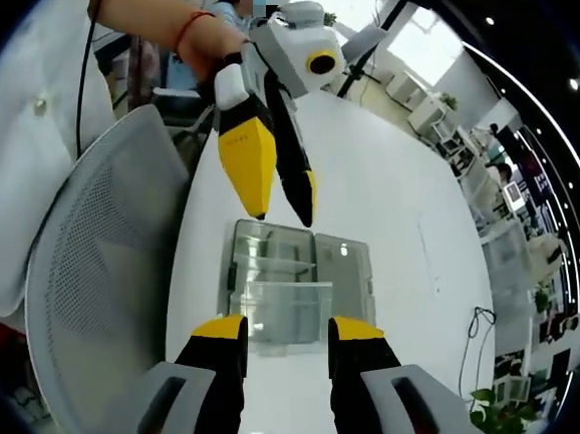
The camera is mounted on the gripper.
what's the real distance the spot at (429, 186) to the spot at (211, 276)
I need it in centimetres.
Around 78.6 centimetres
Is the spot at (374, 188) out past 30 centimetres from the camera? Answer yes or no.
Yes
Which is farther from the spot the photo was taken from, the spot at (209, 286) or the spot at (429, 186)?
The spot at (429, 186)
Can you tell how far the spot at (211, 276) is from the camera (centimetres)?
Around 27.2 centimetres
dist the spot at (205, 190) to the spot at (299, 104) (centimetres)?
Around 41.7 centimetres
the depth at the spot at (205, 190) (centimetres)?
Around 33.0 centimetres
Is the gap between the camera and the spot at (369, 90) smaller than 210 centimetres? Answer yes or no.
No
